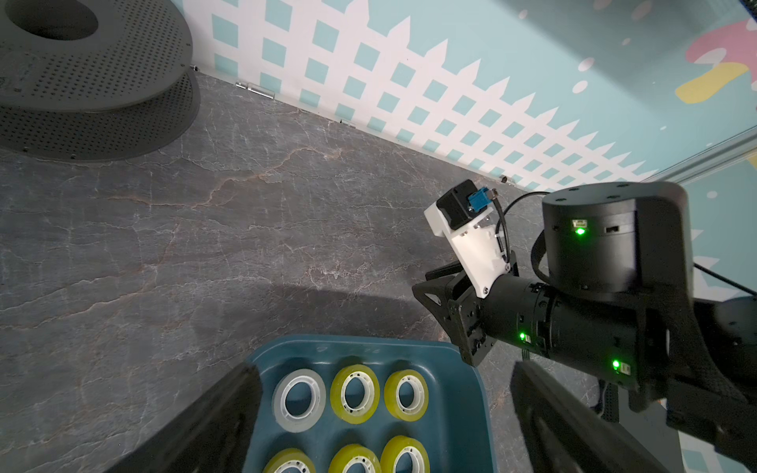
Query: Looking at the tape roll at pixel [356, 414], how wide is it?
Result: 5.1 cm
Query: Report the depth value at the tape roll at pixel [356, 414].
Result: 26.1 cm
